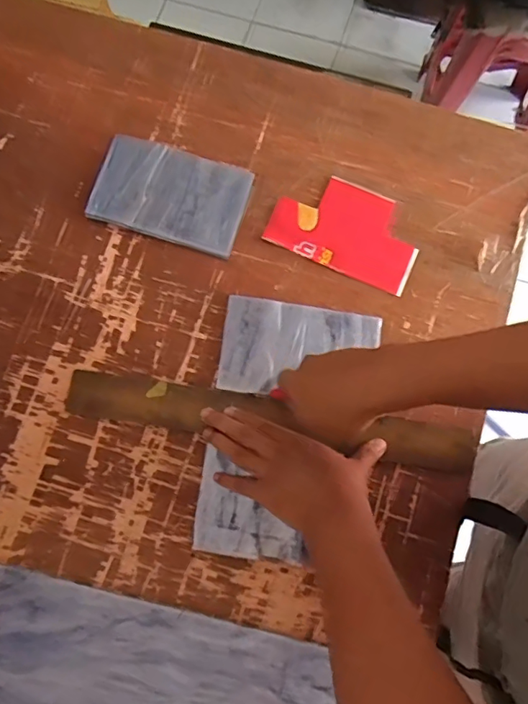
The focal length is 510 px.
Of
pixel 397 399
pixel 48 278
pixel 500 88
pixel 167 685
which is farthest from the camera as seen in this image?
pixel 500 88

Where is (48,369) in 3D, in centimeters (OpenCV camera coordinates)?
(-23.7, 1.9, 56.6)

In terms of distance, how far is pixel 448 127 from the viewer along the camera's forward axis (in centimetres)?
61.7

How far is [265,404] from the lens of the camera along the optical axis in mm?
544

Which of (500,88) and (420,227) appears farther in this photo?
(500,88)

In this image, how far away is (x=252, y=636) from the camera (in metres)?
0.518

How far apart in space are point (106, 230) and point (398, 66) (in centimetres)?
149.6

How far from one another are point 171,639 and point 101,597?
83 mm

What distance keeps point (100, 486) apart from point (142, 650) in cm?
16.6

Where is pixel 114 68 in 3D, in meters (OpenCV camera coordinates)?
(-0.185, -0.350, 0.634)

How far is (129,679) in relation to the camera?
0.509 metres

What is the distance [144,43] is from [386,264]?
0.406 metres

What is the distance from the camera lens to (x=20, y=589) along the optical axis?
0.522m

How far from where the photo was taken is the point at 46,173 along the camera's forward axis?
610 millimetres

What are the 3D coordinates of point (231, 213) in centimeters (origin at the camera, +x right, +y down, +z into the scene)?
(-3.8, -16.0, 59.4)

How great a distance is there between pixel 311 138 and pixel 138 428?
0.394m

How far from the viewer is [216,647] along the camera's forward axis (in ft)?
1.686

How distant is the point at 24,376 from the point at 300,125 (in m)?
0.431

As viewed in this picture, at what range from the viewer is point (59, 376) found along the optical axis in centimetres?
56.5

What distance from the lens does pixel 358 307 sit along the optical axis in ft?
1.921

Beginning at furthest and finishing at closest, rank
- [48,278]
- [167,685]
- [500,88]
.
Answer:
[500,88], [48,278], [167,685]

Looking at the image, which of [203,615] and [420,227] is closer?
[203,615]

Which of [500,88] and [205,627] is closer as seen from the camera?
[205,627]
